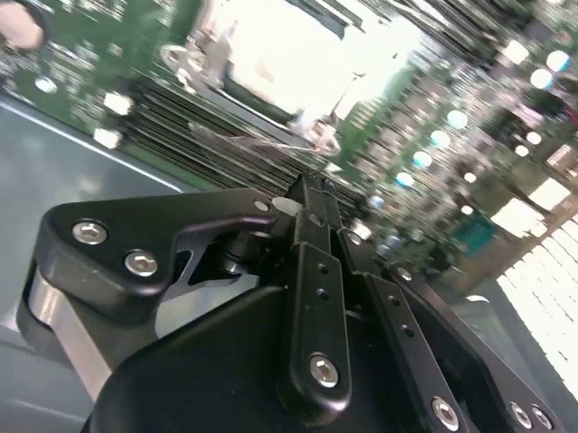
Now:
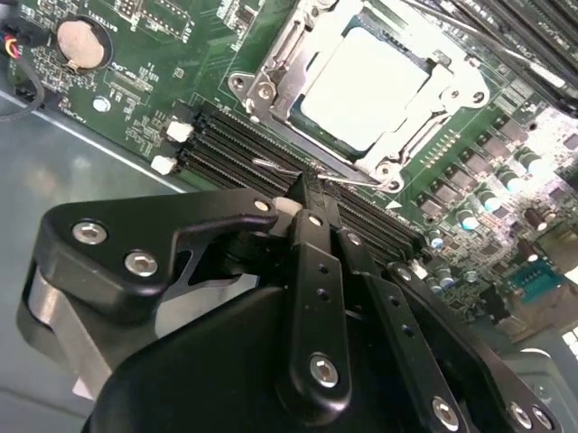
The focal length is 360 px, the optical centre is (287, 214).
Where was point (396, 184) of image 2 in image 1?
[331, 146]
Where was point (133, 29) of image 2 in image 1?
[68, 9]
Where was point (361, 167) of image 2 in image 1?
[297, 131]
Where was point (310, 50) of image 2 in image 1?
[229, 18]
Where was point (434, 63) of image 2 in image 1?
[346, 24]
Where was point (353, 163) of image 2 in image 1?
[289, 128]
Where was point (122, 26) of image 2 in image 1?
[56, 6]
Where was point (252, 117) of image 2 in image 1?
[188, 89]
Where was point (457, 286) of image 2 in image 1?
[405, 246]
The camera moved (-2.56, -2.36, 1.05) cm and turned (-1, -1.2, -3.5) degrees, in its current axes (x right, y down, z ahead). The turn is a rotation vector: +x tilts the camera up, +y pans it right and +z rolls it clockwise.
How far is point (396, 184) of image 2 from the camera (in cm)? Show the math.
Match in image 1: (331, 146)
Lens distortion: small
With the camera's turn undone = (331, 146) rotated by (1, 1.2, 3.5) degrees = (343, 142)
Disparity in x = 343 - 396 = -53 px
Pixels from centre = 343 - 287 = 56 px
Depth = (focal length * move right - pixels from centre * move ahead) / disparity = (360 * (-2.56) - 56 * 1.05) / (-53) = (-921.6 - 58.8) / (-53) = -980.4 / (-53) = 18.5 cm
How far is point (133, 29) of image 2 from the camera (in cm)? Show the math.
Match in image 1: (68, 9)
Lens distortion: small
With the camera's turn undone = (68, 9) rotated by (1, 1.2, 3.5) degrees = (89, -10)
Disparity in x = 89 - 133 = -44 px
Pixels from centre = 89 - 287 = -198 px
Depth = (focal length * move right - pixels from centre * move ahead) / disparity = (360 * (-2.56) - (-198) * 1.05) / (-44) = (-921.6 - (-207.9)) / (-44) = -713.7 / (-44) = 16.2 cm
